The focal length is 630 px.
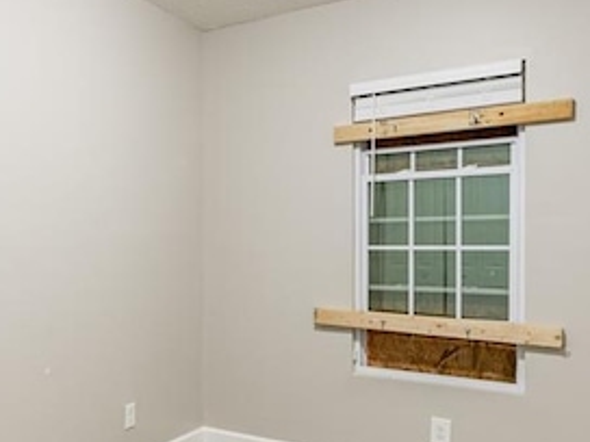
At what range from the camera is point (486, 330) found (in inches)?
119

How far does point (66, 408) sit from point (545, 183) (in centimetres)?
226

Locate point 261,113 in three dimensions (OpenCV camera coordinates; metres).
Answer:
(-0.21, -0.58, 3.53)

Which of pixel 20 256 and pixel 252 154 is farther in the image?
pixel 252 154

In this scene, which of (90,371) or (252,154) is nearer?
(90,371)

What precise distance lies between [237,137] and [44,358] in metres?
1.69

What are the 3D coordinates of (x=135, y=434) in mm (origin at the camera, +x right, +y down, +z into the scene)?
(-792, 1071, 3002)

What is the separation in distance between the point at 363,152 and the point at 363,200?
0.24m

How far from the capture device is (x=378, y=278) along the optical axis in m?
3.31

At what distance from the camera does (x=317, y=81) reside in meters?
3.41

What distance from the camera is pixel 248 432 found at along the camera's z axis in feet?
11.4

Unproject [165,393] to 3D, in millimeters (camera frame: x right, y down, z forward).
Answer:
(-690, 924, 3261)

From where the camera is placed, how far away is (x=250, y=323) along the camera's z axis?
138 inches

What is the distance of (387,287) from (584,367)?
0.85 meters

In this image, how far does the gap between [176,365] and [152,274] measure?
21.9 inches

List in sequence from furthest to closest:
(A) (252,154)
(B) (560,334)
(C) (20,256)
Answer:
(A) (252,154) > (B) (560,334) > (C) (20,256)

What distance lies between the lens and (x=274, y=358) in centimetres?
344

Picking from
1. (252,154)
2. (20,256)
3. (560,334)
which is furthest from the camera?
(252,154)

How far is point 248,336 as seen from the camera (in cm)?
351

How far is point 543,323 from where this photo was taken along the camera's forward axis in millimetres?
2986

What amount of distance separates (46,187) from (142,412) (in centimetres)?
129

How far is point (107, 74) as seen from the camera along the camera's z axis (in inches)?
113
